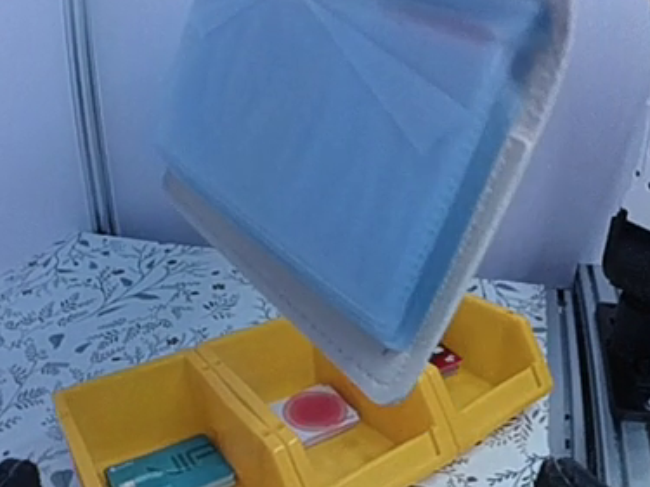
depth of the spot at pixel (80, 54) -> 826 mm
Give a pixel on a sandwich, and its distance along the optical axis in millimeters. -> Can't see any sandwich
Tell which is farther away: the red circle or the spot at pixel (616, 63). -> The spot at pixel (616, 63)
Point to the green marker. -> Green marker not visible
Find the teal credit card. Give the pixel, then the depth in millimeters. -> (170, 477), 398 mm
